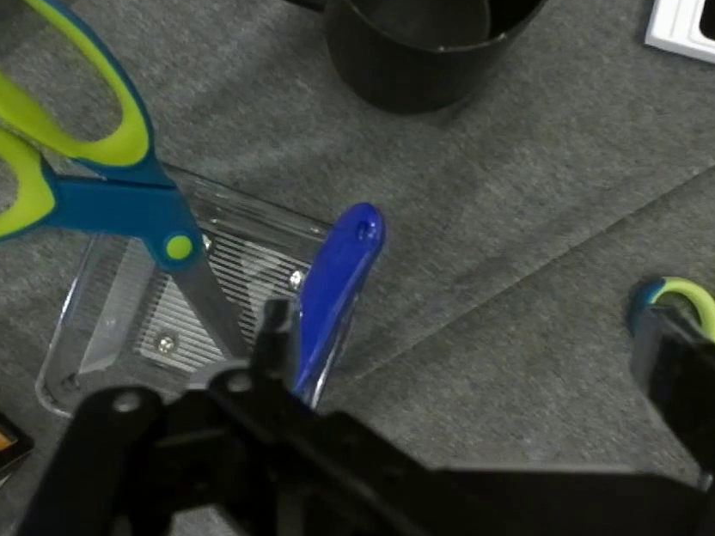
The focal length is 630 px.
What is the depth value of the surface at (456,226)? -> 313 mm
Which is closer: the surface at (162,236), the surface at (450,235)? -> the surface at (162,236)
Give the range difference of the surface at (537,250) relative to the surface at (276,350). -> 173 mm
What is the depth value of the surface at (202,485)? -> 113 mm
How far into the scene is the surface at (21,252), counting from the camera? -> 309 mm
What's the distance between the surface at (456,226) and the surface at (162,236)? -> 144 mm
